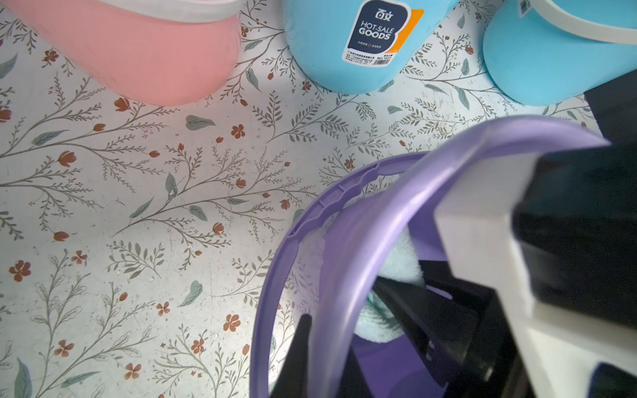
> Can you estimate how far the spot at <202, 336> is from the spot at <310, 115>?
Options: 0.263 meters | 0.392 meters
0.263 meters
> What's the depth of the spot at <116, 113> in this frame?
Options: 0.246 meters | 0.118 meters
0.246 meters
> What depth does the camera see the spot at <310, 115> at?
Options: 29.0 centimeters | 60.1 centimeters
29.0 centimeters
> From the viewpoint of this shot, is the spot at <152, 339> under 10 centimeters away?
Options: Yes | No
No
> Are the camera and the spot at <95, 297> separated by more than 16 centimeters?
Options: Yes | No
Yes
